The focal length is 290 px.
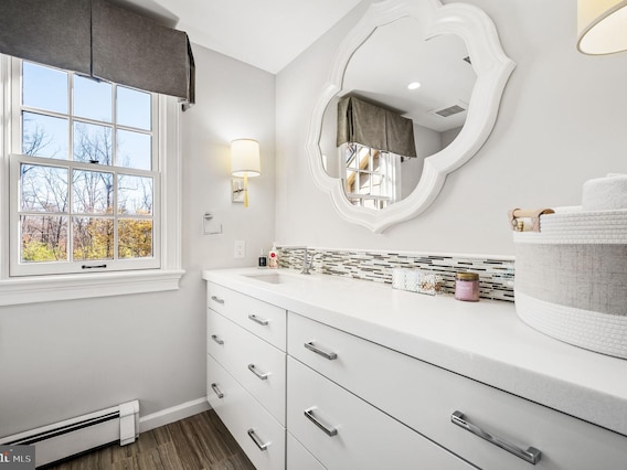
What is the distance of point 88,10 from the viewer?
5.07 feet

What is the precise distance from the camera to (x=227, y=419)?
1.70 m

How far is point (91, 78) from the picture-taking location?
1617 mm

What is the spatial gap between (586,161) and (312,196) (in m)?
1.41

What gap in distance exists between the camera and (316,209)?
1999 millimetres

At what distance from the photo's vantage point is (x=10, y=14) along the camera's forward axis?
1352 mm

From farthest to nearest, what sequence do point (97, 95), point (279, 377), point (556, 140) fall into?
point (97, 95) → point (279, 377) → point (556, 140)

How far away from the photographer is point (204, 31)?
192 centimetres

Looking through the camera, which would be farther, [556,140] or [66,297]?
[66,297]

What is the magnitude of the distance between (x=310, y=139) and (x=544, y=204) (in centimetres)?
141

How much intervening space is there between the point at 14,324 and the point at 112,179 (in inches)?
35.9

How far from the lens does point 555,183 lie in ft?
3.21

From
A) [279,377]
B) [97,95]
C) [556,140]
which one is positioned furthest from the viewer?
[97,95]

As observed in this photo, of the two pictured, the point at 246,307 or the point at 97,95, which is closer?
the point at 246,307

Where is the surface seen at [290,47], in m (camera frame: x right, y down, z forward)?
(-0.16, -1.35, 2.10)

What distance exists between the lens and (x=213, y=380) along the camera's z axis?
6.30ft

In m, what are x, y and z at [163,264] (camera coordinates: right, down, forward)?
(-0.99, 0.20, 1.92)

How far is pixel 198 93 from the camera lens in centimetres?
206

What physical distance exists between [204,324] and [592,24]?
7.49ft

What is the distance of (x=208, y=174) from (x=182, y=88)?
56cm

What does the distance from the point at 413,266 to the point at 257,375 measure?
0.89 meters

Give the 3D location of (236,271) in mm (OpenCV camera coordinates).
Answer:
(-527, 254, 1989)
